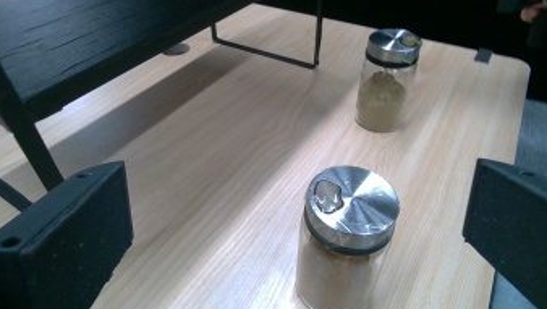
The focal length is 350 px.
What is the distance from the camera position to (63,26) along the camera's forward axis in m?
0.356

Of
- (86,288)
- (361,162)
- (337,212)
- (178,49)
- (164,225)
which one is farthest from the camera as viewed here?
(178,49)

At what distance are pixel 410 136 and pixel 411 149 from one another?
0.031 metres

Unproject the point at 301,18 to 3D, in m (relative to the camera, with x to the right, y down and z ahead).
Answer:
(0.073, -0.355, 0.917)

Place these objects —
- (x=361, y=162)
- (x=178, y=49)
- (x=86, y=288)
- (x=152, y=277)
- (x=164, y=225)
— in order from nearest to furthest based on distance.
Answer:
(x=86, y=288) → (x=152, y=277) → (x=164, y=225) → (x=361, y=162) → (x=178, y=49)

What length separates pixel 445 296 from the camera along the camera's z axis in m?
0.369

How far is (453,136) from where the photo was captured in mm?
567

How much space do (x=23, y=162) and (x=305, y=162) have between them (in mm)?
417

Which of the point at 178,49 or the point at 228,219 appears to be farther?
the point at 178,49

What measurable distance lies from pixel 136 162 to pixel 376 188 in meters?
0.358

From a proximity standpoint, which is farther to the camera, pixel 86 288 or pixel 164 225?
pixel 164 225

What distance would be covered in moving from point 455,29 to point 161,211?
1013 mm

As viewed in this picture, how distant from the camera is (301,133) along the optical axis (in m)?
0.568

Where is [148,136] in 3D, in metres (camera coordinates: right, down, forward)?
(-0.201, -0.028, 0.554)

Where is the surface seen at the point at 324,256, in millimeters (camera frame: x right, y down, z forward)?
(42, 84, 292)

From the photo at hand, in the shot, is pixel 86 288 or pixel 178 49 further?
pixel 178 49

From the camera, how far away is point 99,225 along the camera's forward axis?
2.98 inches

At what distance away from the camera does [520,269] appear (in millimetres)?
83

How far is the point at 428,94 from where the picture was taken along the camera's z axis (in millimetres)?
656

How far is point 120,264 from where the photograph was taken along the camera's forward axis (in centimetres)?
38.5

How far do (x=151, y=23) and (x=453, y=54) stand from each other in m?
0.675

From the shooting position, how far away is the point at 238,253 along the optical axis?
402mm

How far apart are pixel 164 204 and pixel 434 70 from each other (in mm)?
591
